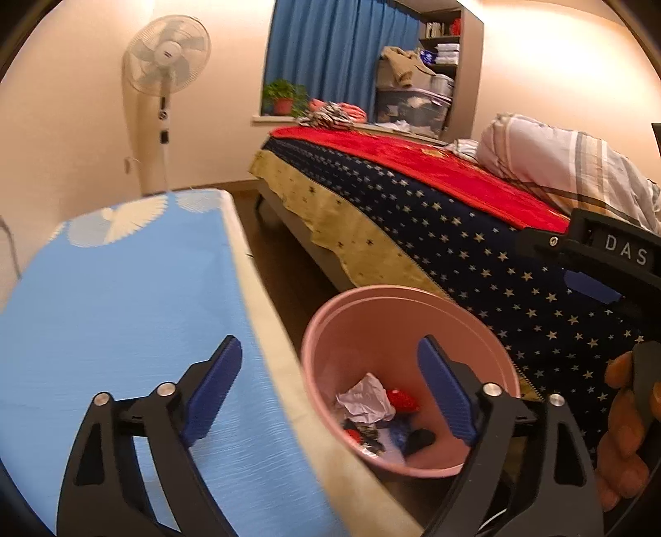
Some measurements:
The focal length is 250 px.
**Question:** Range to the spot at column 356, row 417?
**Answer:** ~364 millimetres

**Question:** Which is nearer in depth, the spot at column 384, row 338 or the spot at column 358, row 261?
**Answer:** The spot at column 384, row 338

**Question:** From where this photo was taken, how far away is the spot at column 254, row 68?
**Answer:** ~1135 millimetres

